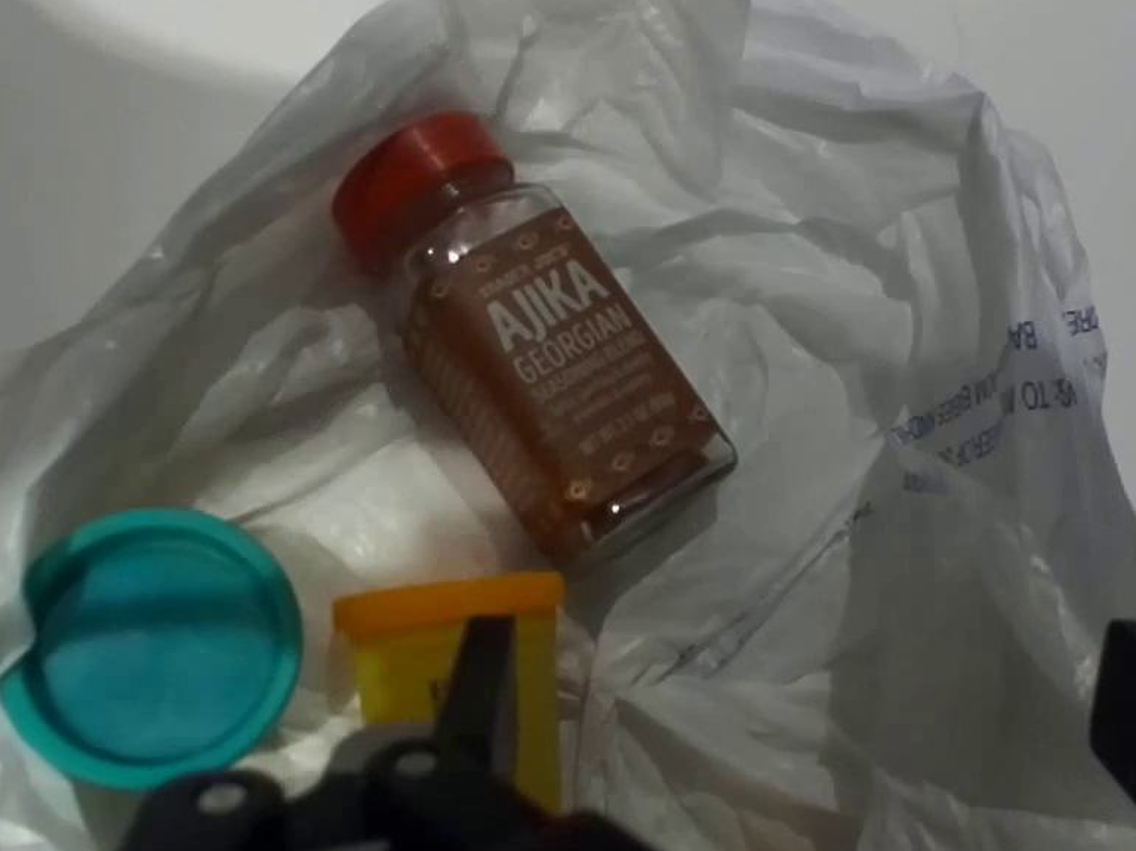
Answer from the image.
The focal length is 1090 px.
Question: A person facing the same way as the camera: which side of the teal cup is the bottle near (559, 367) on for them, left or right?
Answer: right

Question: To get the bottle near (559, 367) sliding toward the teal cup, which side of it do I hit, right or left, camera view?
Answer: right

